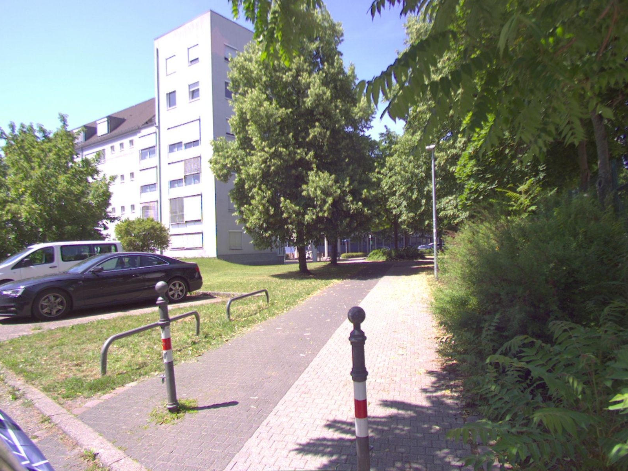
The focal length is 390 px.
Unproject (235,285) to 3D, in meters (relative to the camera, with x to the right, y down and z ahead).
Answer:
(-2.88, 1.78, 14.32)

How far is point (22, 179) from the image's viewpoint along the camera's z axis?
1988 cm

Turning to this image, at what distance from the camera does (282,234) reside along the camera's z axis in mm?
16391

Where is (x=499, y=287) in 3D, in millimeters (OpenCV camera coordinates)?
(1688, 460, 3540)

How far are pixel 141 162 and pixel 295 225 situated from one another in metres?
27.1

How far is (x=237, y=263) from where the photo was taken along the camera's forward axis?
3290cm

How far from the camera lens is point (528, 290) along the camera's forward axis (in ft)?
10.9

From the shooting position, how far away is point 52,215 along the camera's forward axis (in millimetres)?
22065

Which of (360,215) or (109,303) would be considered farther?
(360,215)

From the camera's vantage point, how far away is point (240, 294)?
1064 cm

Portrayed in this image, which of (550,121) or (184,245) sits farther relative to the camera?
(184,245)

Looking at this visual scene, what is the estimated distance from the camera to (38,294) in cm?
807

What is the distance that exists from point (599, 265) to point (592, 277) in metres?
0.31

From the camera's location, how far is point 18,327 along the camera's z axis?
764 cm

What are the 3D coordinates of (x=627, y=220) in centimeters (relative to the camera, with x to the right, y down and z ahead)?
(297, -14, 367)

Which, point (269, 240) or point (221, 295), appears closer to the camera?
point (221, 295)

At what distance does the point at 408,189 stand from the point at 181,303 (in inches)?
381

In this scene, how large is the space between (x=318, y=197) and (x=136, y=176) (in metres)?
28.3

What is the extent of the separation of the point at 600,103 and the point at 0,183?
2642 cm

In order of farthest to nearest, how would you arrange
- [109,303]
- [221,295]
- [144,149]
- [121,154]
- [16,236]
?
1. [121,154]
2. [144,149]
3. [16,236]
4. [221,295]
5. [109,303]

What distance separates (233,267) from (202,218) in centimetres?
654

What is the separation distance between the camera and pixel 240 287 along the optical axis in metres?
13.5

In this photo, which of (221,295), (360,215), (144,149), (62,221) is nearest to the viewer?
(221,295)
